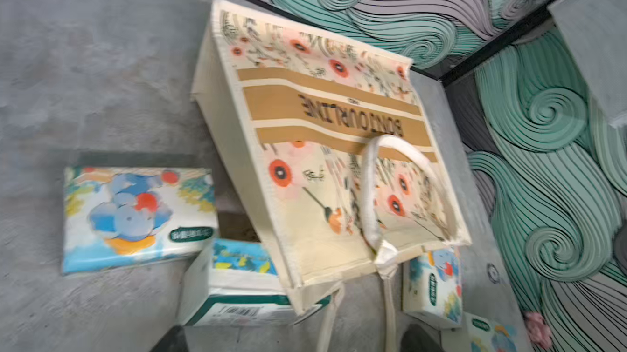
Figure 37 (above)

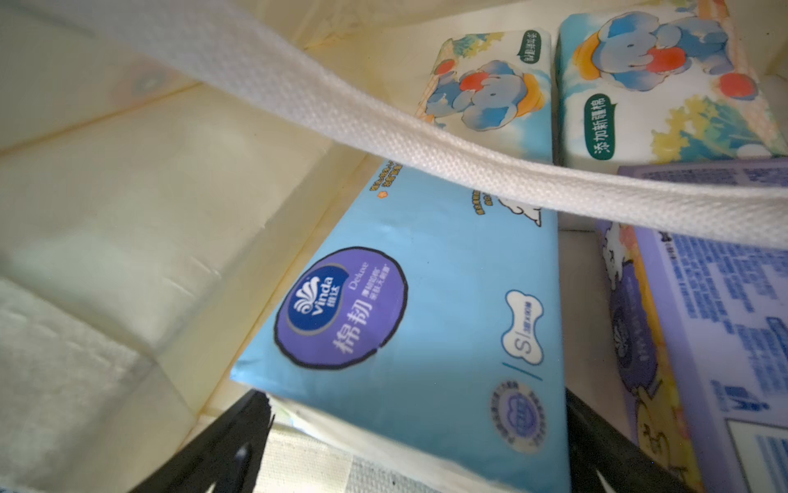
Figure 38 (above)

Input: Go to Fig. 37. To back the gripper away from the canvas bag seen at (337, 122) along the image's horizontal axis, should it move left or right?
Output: Left
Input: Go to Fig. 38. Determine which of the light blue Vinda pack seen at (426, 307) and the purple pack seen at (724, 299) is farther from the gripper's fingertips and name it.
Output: The purple pack
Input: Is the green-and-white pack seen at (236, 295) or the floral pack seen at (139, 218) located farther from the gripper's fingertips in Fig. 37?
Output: The floral pack
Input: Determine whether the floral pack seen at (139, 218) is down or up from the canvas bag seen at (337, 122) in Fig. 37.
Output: Down
